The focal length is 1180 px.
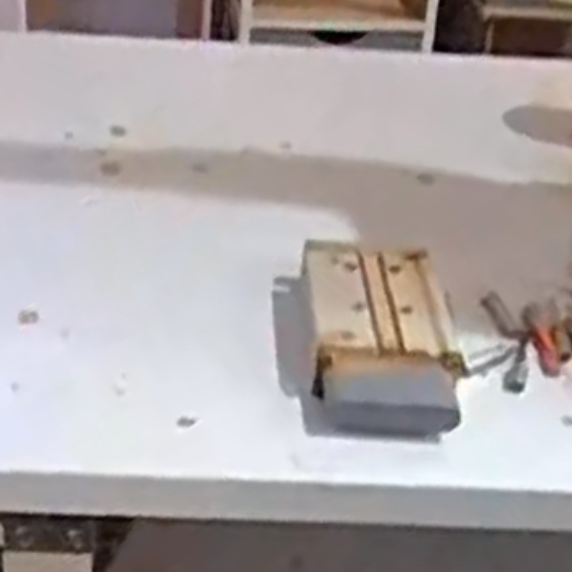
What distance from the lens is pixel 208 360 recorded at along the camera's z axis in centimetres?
71.4

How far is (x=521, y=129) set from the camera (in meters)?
1.04

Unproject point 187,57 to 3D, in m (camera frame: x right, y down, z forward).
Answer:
(-0.089, -0.207, 1.055)

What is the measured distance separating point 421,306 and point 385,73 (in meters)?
0.41

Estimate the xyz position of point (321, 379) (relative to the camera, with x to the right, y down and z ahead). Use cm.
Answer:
(2.0, 5.3, 67.8)

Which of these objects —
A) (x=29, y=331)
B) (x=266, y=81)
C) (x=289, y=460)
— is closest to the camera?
(x=289, y=460)

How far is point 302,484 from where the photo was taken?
618 millimetres

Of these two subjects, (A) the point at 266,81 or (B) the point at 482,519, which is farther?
(A) the point at 266,81

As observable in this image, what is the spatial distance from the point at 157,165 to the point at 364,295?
259 mm

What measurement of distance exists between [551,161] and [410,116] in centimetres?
13.8

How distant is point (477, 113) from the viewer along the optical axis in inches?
41.22

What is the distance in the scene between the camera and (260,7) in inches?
76.47

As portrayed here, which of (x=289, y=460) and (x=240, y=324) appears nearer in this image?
(x=289, y=460)

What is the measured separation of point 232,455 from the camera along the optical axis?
0.63 m

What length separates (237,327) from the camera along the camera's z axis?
74.3 cm

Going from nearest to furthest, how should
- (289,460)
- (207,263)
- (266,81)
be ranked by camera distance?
(289,460), (207,263), (266,81)

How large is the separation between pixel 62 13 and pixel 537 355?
1.29 meters

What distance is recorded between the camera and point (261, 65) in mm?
1066

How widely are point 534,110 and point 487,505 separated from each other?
48.8 centimetres

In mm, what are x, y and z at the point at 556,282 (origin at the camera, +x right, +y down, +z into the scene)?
(182, -3, 811)

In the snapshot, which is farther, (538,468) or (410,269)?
(410,269)

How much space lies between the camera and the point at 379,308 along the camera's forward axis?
0.71 m

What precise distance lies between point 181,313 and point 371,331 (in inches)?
5.24
